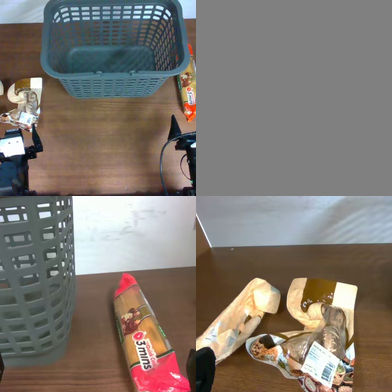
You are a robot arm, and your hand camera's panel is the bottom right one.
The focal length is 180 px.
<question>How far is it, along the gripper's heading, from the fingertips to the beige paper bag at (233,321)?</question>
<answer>roughly 18.0 cm</answer>
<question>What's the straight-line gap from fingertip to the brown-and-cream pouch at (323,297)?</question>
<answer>roughly 23.0 cm</answer>
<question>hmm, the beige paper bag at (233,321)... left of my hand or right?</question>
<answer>left</answer>
